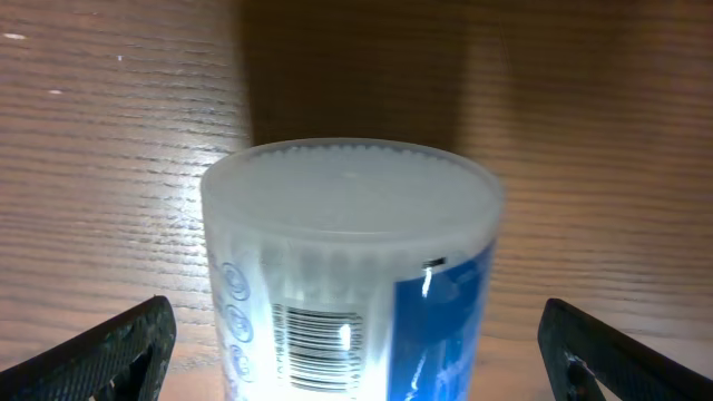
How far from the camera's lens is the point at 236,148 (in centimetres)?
12.9

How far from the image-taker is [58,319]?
6.00 inches

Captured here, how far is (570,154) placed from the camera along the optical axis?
0.460 ft

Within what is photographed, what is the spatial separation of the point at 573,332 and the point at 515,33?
0.09 m

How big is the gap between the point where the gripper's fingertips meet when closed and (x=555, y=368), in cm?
5.2

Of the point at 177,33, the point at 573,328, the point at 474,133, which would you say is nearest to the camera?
the point at 573,328

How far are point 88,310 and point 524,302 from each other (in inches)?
7.60

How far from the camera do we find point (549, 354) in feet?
0.30

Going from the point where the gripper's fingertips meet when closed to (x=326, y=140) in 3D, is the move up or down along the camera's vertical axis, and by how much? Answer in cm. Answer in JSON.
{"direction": "up", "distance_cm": 5.6}

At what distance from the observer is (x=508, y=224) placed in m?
0.15

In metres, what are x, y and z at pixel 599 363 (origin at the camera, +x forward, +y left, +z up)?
(0.075, -0.052, -0.035)

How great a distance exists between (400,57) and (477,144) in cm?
4.3

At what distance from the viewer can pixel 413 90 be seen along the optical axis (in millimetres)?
126

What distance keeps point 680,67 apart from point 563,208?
0.06 m

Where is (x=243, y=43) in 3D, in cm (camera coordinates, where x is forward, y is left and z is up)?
(11.6, 3.5, 5.0)

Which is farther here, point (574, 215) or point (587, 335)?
point (574, 215)

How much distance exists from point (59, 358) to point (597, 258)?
189mm

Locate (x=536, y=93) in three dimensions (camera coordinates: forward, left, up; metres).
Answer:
(0.129, -0.066, 0.038)

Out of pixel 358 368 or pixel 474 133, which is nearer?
pixel 358 368

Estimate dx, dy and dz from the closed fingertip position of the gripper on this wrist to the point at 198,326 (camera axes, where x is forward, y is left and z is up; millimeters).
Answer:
(65, 68, -22)

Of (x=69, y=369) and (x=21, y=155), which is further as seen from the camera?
(x=21, y=155)

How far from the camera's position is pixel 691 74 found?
0.13 m

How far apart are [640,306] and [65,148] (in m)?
0.26

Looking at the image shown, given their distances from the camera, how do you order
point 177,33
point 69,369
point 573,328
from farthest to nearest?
point 177,33 → point 573,328 → point 69,369

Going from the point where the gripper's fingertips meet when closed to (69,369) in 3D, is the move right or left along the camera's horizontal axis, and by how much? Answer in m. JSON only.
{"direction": "left", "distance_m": 0.048}

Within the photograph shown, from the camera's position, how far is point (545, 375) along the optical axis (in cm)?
19.0

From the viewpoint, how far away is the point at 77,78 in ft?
0.38
